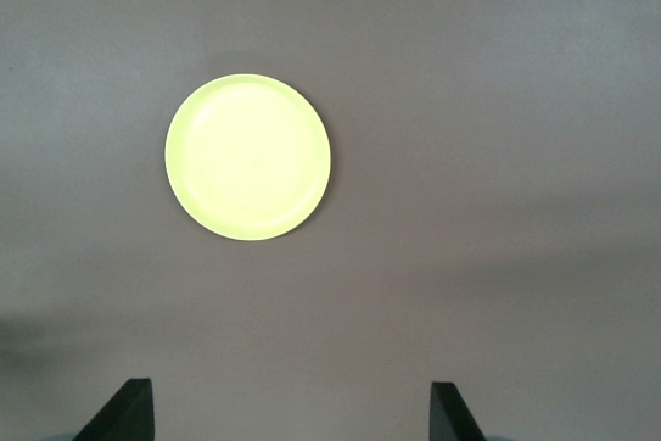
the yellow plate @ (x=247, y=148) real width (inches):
7.2
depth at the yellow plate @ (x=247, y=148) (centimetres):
53.0
